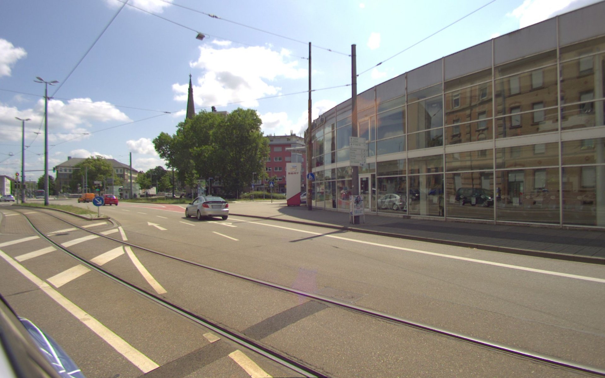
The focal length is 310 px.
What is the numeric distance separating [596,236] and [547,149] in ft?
13.3

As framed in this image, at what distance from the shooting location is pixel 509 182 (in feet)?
96.3

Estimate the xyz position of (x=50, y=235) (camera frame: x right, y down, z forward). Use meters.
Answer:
(-8.88, 1.65, 11.29)

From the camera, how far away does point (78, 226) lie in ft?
47.2

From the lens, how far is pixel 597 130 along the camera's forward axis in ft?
32.4

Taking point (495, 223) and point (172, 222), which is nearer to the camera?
point (495, 223)

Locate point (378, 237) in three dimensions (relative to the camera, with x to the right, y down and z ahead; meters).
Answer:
(2.75, 1.65, 10.68)

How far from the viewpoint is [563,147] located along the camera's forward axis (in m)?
11.4

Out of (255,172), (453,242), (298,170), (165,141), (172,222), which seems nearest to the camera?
(453,242)

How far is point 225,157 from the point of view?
60811mm

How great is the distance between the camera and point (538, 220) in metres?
11.1

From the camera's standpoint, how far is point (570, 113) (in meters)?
11.5

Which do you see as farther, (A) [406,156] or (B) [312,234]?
(A) [406,156]

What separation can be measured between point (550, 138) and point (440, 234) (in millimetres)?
5023

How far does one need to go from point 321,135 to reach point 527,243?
64.4 ft

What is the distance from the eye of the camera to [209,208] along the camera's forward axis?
17430 mm

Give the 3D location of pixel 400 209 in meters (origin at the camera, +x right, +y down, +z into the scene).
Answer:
(5.62, 1.14, 17.29)

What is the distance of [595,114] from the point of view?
1106 centimetres

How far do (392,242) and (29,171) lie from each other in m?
64.5

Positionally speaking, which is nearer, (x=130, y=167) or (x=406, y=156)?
(x=406, y=156)

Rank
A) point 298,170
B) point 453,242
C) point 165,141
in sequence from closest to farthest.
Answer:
point 453,242 → point 298,170 → point 165,141

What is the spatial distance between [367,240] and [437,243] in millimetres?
2045

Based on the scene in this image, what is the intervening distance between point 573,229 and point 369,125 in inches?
410
